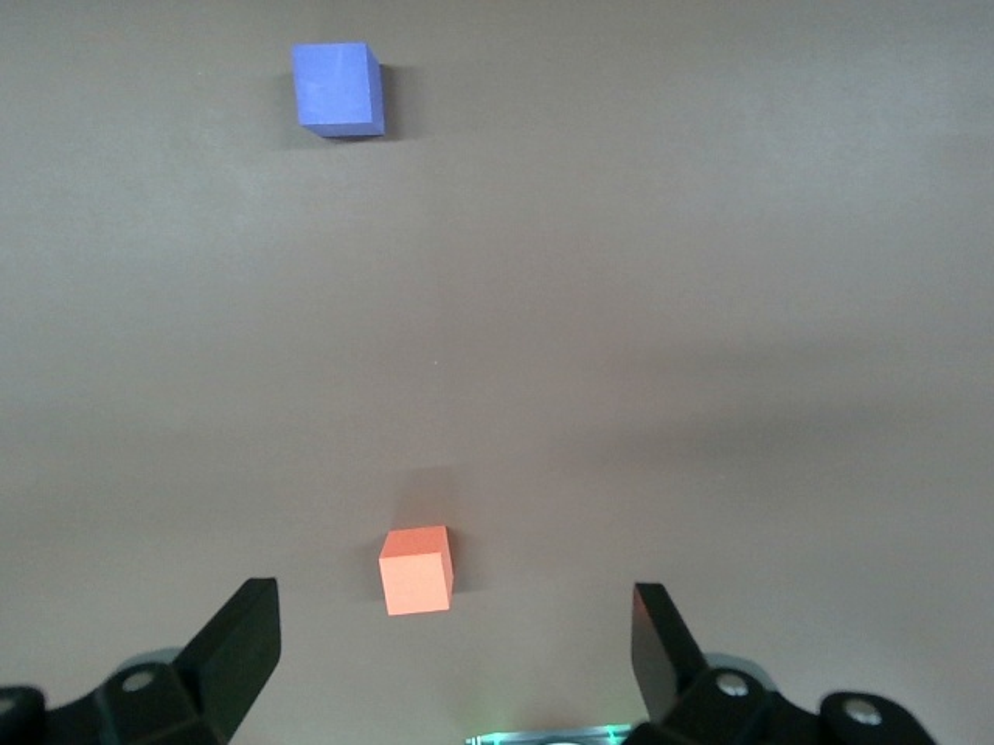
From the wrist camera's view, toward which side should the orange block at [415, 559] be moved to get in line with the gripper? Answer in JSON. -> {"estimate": "right"}
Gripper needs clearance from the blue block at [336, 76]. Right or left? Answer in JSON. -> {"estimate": "right"}
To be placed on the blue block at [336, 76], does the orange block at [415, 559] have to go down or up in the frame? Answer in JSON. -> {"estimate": "up"}
